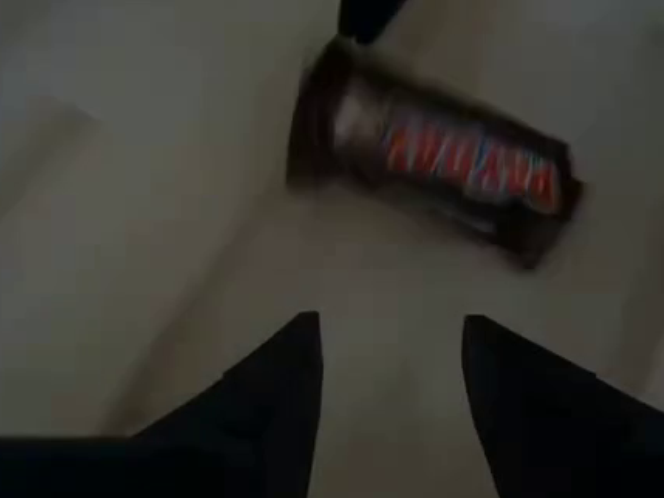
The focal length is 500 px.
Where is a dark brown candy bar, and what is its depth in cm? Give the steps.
Location: (384, 132)
Edges: (297, 104), (563, 225)
Span in the image = sqrt((563 - 297)**2 + (225 - 104)**2) = 292 px
True span ~ 8.9 cm
Depth = focal length * true span / span in the image = 500 * 8.9 / 292 = 15.2 cm
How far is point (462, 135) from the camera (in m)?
0.145
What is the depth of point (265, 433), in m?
0.063
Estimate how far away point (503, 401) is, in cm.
8.4
